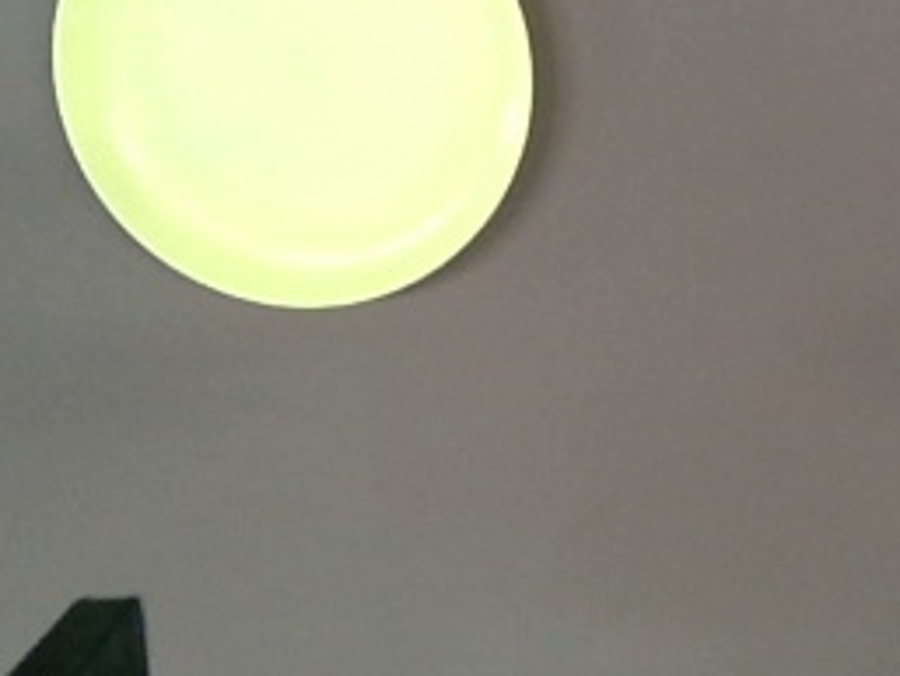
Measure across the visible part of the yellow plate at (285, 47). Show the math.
Physical span ~ 18.5 cm
Edges: (54, 70), (530, 70)
Apparent span = 530 - 54 = 476 px
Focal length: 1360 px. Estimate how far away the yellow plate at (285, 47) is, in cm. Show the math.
Distance from the camera = focal length * physical span / apparent span = 1360 * 18.5 / 476 = 52.9 cm
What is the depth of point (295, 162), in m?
0.539
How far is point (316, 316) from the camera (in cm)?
55.8
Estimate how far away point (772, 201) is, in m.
0.539
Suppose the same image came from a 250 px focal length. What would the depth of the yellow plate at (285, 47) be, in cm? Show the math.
Distance from the camera = focal length * physical span / apparent span = 250 * 18.5 / 476 = 9.7 cm
